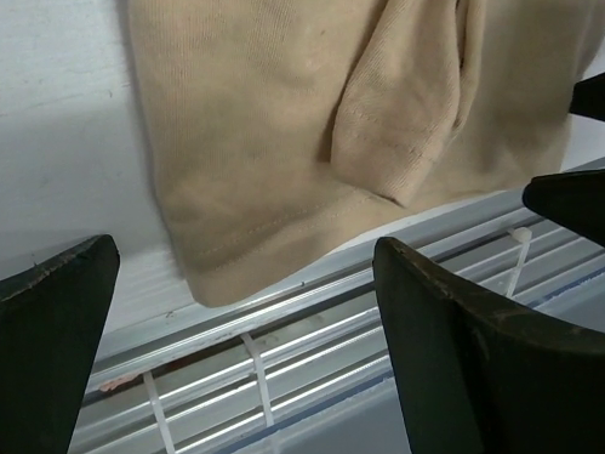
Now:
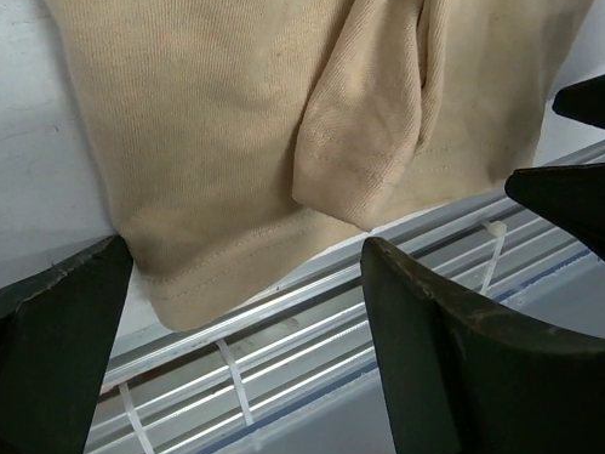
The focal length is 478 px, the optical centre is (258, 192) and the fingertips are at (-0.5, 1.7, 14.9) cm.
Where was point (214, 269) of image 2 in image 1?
[251, 245]
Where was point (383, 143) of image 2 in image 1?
[422, 120]
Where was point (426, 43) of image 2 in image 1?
[464, 24]
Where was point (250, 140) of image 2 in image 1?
[291, 117]
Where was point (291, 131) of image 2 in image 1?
[330, 112]
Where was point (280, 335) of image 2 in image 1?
[305, 331]
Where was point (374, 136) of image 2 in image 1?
[412, 114]
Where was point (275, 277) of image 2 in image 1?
[307, 260]
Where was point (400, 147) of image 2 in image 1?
[439, 123]
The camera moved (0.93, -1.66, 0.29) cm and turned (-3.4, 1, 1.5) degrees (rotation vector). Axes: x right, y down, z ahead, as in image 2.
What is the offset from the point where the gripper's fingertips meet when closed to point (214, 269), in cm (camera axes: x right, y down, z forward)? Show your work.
In image 1: (251, 245)
Lens distortion: small
Corrected for the turn = (251, 245) rotated by (3.4, -1, -1.5) degrees = (244, 217)
Parallax in y = 217 - 269 = -52 px
Pixels from centre = 217 - 192 = 25 px
Depth = (focal length * move down - pixels from centre * move ahead) / parallax = (478 * (-1.66) - 25 * 0.29) / (-52) = (-793.48 - 7.25) / (-52) = -800.73 / (-52) = 15.4 cm
Right of the camera = (x - centre x) * depth / focal length = (214 - 258) * 15.4 / 478 = -1.4 cm
Down from the camera = (y - centre y) * depth / focal length = (269 - 192) * 15.4 / 478 = 2.5 cm
From the fingertips = (right, down, depth) - fingertips = (-1.4, 2.5, 15.4) - (-0.5, 1.7, 14.9) = (-0.9, 0.8, 0.5) cm
Between the fingers? yes
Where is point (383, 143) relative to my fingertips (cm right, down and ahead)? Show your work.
In image 1: (422, 120)
Lens distortion: small
Corrected for the turn = (422, 120) rotated by (3.4, -1, -1.5) degrees = (412, 87)
Parallax in y = 87 - 143 = -56 px
Pixels from centre = 87 - 192 = -105 px
Depth = (focal length * move down - pixels from centre * move ahead) / parallax = (478 * (-1.66) - (-105) * 0.29) / (-56) = (-793.48 - (-30.45)) / (-56) = -763.03 / (-56) = 13.6 cm
Right of the camera = (x - centre x) * depth / focal length = (383 - 258) * 13.6 / 478 = 3.6 cm
Down from the camera = (y - centre y) * depth / focal length = (143 - 192) * 13.6 / 478 = -1.4 cm
From the fingertips = (right, down, depth) - fingertips = (3.6, -1.4, 13.6) - (-0.5, 1.7, 14.9) = (4.1, -3.1, -1.3) cm
Between the fingers? no
